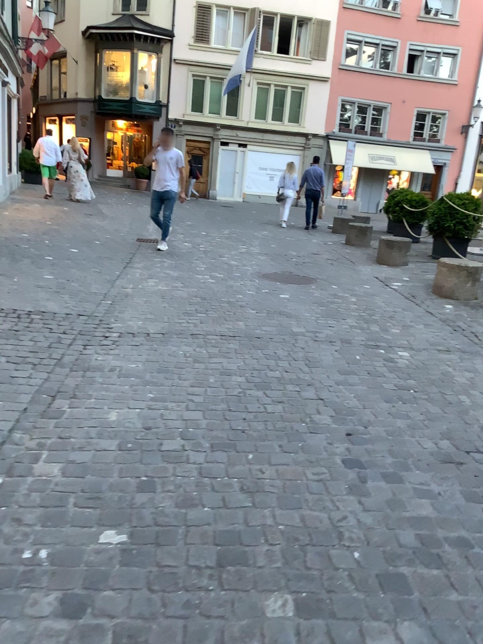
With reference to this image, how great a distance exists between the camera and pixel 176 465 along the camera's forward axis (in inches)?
88.2

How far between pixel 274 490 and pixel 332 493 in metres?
0.23

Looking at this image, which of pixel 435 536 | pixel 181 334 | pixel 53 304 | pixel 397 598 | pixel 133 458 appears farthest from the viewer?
pixel 53 304

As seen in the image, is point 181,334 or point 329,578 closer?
point 329,578

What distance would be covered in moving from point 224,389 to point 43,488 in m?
1.23

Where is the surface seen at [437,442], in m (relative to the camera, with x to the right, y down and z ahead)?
(0.98, 0.64, 2.64)

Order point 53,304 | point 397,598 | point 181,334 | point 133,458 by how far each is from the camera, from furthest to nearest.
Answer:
point 53,304 > point 181,334 > point 133,458 > point 397,598

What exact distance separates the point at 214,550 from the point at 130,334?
2.37 m

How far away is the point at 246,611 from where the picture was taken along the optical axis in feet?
4.97

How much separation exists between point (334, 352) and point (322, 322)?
2.58 ft

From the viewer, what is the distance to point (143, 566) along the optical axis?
1.67 metres

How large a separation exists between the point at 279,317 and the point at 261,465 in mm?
2455

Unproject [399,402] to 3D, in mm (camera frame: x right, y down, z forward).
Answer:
(929, 510, 3092)

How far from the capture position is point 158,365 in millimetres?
3377

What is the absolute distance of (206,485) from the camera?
2.11m

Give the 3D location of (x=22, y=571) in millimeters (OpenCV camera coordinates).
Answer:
(-666, 783, 1621)

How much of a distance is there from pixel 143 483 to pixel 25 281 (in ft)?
11.1

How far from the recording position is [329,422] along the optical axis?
2.75 m

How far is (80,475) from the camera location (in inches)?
83.6

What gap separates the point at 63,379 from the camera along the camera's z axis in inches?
120

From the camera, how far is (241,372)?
10.9 ft

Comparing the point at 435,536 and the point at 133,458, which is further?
the point at 133,458
